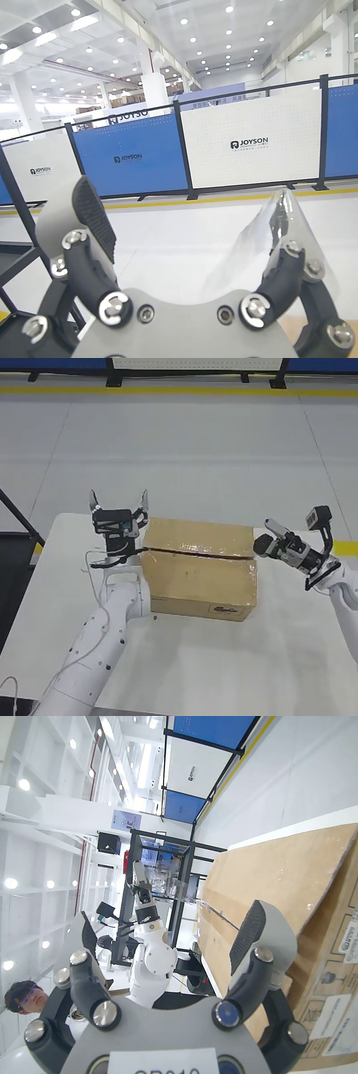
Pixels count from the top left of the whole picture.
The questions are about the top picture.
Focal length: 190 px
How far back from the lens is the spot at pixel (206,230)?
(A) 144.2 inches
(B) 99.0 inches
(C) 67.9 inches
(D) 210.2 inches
C

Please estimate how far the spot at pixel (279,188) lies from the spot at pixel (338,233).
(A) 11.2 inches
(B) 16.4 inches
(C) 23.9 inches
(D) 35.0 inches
D

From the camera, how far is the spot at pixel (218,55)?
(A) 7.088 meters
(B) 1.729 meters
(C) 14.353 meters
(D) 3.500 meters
A

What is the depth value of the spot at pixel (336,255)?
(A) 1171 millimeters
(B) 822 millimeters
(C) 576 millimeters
A

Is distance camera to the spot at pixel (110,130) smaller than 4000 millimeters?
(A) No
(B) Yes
B

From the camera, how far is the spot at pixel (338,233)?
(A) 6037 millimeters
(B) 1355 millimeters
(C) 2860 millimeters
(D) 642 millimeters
B

